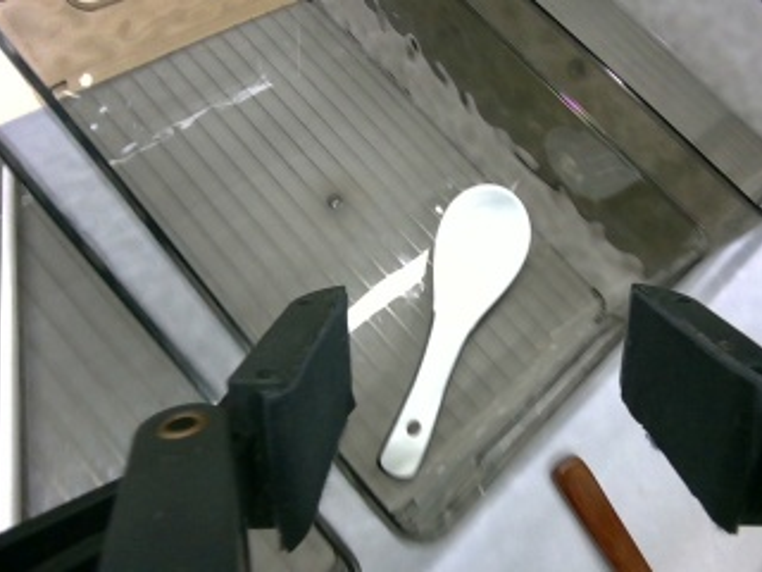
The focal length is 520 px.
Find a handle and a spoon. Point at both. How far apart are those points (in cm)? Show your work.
Handle: pixel (408, 444), depth ≈ 20.7 cm
Spoon: pixel (484, 232), depth ≈ 24.2 cm
Offset in the image plane ≈ 9.4 cm
Depth offset = 24.2 - 20.7 = 3.5 cm
Distance = √(offset in the image plane² + depth offset²) = √(9.4² + 3.5²) = 10.0 cm
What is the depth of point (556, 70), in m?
0.236
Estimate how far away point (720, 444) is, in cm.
7.7
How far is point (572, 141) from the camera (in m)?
0.254
